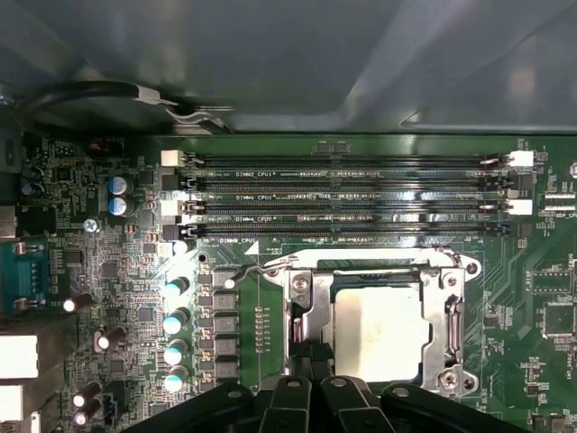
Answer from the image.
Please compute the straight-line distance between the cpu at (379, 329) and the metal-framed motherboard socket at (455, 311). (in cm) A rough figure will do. It comes to 4 centimetres.
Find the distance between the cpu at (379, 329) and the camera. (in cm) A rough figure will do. Approximately 16 centimetres.
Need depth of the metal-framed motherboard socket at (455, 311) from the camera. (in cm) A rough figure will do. 17 centimetres from the camera.
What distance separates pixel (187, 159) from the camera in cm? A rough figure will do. Looks like 15 centimetres.
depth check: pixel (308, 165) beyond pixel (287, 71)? yes
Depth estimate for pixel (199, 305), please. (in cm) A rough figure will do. 17 centimetres from the camera.
